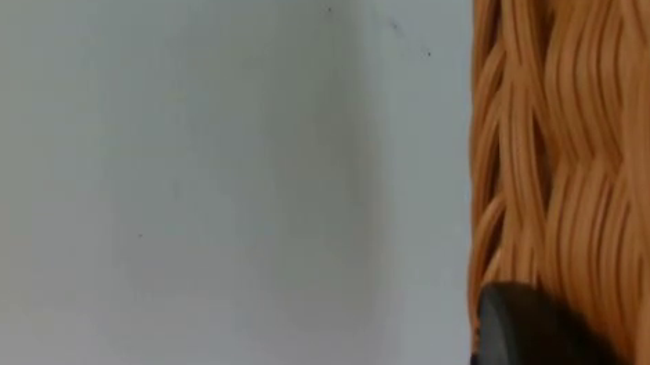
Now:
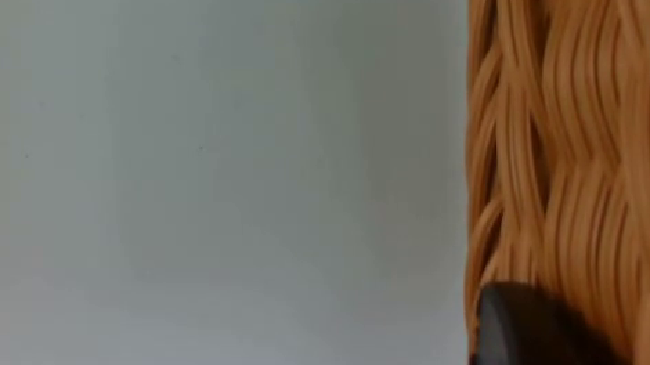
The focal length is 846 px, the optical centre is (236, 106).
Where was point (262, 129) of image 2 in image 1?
[199, 216]
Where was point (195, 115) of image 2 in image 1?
[136, 205]
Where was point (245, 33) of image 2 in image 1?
[182, 129]
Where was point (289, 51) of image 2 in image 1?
[224, 144]
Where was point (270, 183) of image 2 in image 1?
[208, 267]
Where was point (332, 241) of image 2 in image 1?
[268, 321]
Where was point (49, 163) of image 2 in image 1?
out of view
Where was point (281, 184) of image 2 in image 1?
[218, 268]
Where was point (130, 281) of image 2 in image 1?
[75, 364]
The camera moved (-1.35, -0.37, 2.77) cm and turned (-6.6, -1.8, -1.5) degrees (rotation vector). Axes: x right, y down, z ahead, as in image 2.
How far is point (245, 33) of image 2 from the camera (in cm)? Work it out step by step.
Match in image 1: (182, 129)
Lens distortion: small
Corrected for the turn = (182, 129) rotated by (6.6, 1.8, 1.5) degrees = (209, 30)
Parallax in x = 209 - 245 = -36 px
Pixels from centre = 209 - 236 = -27 px
Depth = (focal length · move right - pixels from centre · move ahead) / parallax = (846 · (-1.35) - (-27) · 2.77) / (-36) = (-1142.1 - (-74.79)) / (-36) = -1067.31 / (-36) = 29.6 cm
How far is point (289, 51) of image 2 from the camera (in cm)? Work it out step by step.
Match in image 1: (224, 144)
Lens distortion: small
Corrected for the turn = (224, 144) rotated by (6.6, 1.8, 1.5) degrees = (251, 46)
Parallax in x = 251 - 289 = -38 px
Pixels from centre = 251 - 236 = 15 px
Depth = (focal length · move right - pixels from centre · move ahead) / parallax = (846 · (-1.35) - 15 · 2.77) / (-38) = (-1142.1 - 41.55) / (-38) = -1183.65 / (-38) = 31.1 cm
